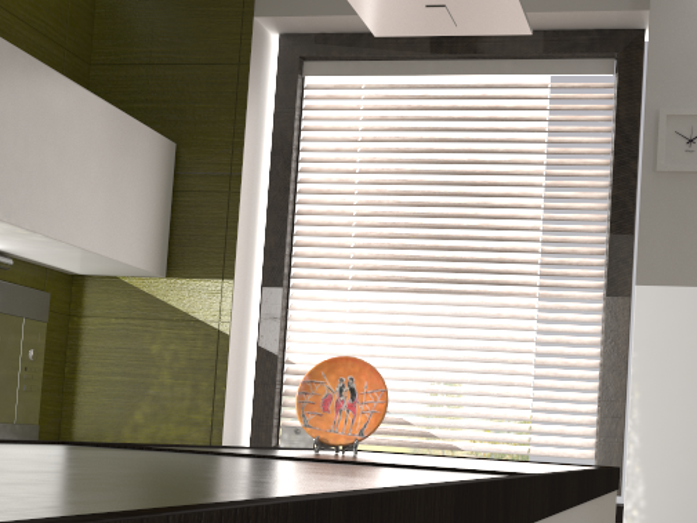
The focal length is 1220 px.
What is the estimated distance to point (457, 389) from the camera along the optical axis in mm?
3830

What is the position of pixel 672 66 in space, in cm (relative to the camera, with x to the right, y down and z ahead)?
(92, -55, 349)

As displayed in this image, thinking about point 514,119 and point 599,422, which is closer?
point 599,422

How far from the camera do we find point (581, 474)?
74.5 inches

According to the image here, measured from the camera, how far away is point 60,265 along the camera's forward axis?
3.82 meters

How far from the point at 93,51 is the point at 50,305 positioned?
864 millimetres

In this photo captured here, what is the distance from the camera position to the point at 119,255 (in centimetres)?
362

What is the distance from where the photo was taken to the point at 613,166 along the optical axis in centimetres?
376

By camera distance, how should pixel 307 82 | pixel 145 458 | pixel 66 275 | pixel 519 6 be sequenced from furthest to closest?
pixel 307 82, pixel 66 275, pixel 519 6, pixel 145 458

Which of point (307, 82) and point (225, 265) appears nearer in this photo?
point (225, 265)

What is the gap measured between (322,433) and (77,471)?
1.55 metres

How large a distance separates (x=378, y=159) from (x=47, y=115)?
3.87ft

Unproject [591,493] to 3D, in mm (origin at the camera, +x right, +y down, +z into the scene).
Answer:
(422, 402, 2086)

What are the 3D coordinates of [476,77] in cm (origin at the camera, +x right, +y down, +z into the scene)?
(162, -229, 1553)

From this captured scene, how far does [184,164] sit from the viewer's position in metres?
3.99

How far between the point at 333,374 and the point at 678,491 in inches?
53.7

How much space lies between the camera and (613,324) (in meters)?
3.68

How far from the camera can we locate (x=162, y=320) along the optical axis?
3.92 metres

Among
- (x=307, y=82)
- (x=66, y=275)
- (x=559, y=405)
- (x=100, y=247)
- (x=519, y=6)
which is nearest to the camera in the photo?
(x=519, y=6)

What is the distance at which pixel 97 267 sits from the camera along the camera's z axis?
3.78 metres

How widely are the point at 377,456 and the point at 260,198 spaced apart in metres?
1.80

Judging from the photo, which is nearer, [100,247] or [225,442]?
[100,247]

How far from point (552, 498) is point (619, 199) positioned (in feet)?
7.71
